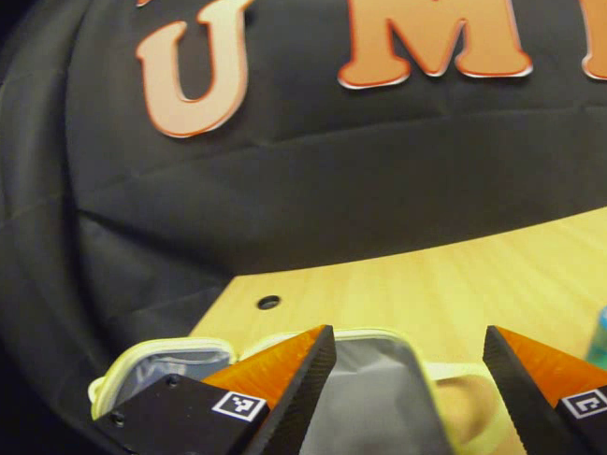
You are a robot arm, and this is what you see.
Query: Looking at this photo, what's the depth of pixel (599, 169)?
a: 25.1 inches
b: 17.2 inches
Result: b
Query: How far does the camera sit from the desk @ (466, 272)?
a: 31.0 inches
b: 20.1 inches
c: 47.9 inches
Result: b
Query: The desk @ (466, 272) to pixel (502, 234), how far?
a: 14.1 inches
b: 7.2 inches
Result: b
Query: Determine the distance from pixel (599, 169) to pixel (343, 299).
a: 75.0 inches
b: 27.7 inches
c: 45.6 inches
d: 123.5 inches
Result: b
